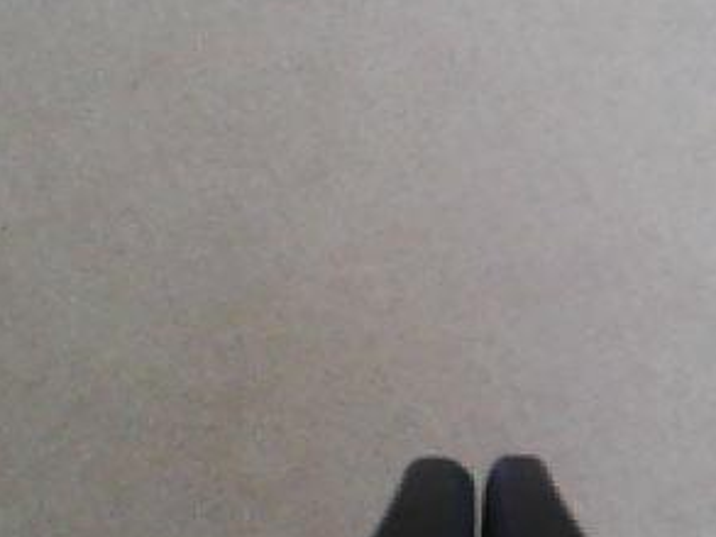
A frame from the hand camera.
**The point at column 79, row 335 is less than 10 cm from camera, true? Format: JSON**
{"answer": false}

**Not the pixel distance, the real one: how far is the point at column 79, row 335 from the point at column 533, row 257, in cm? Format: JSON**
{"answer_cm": 8}

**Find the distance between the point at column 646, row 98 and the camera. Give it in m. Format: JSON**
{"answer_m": 0.21}

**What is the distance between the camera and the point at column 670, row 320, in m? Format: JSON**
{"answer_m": 0.22}

